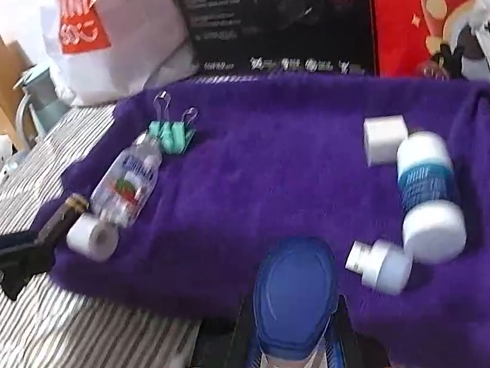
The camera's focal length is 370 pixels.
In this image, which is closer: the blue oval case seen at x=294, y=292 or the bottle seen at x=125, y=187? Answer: The blue oval case.
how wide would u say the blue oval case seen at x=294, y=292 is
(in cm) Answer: Roughly 2.4 cm.
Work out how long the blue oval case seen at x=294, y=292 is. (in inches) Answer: Roughly 1.4 in.
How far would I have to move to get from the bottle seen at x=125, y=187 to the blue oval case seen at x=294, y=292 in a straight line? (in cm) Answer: Roughly 21.4 cm.
